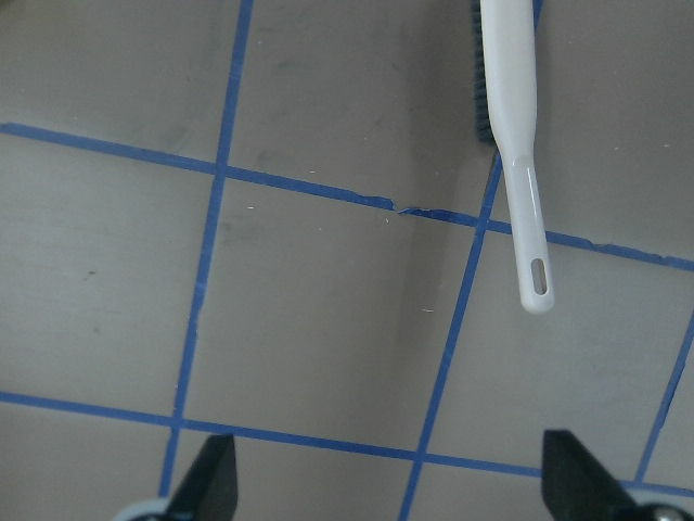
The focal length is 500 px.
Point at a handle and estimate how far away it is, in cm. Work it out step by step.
Position in the image: (536, 287)
Edges: (518, 158), (539, 313)
Span in pixels = √((539 − 518)² + (313 − 158)²) = 156 px
True span ≈ 12.4 cm
Depth = focal length × true span ÷ span in pixels = 500 × 12.4 ÷ 156 = 39.7 cm
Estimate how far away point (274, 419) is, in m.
0.483
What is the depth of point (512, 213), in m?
0.401
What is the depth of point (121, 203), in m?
0.431
